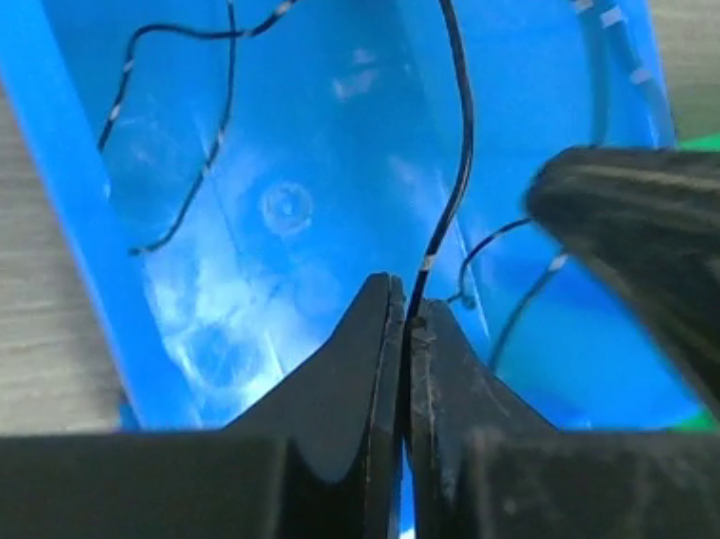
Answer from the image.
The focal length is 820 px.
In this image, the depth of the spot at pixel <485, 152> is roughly 10.9 in.
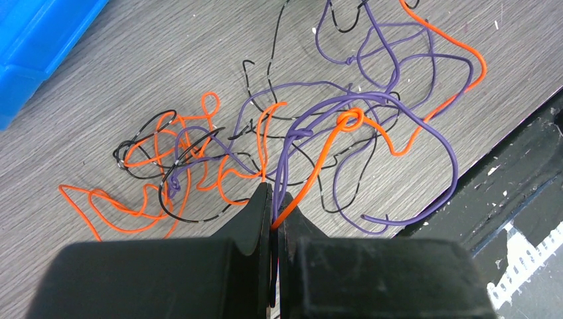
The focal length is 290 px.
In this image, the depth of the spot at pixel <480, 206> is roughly 11.1 in.
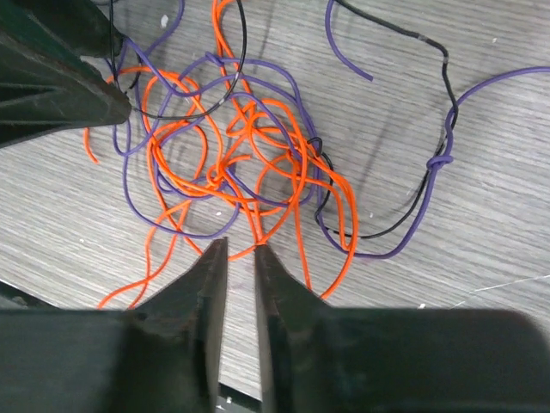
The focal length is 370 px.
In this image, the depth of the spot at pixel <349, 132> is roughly 6.7 in.
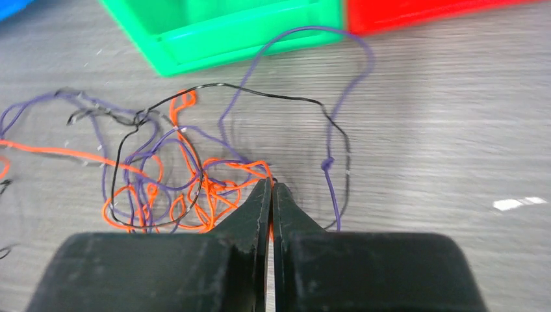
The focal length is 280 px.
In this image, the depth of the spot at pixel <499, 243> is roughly 7.1 in.
